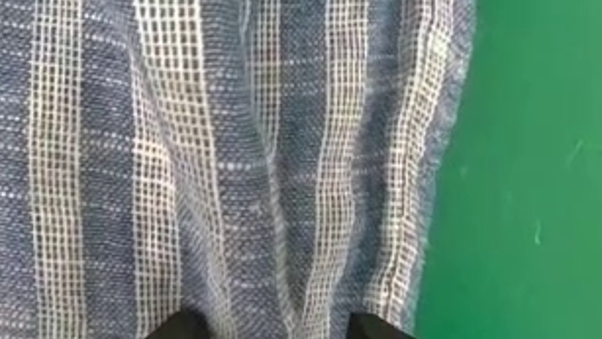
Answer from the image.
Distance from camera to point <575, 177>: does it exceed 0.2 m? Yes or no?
no
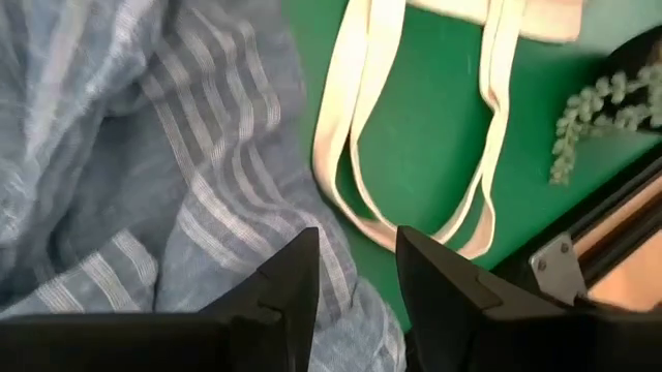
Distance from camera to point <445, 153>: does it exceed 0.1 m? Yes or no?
yes
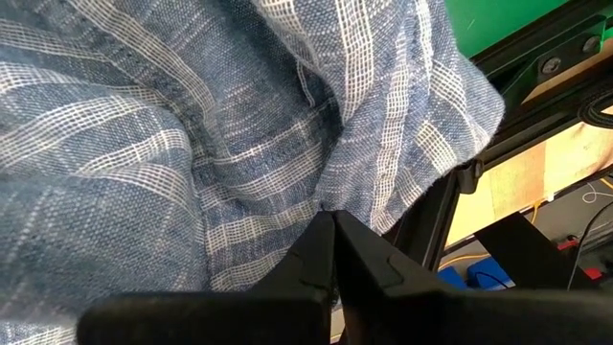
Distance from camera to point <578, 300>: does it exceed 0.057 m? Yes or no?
no
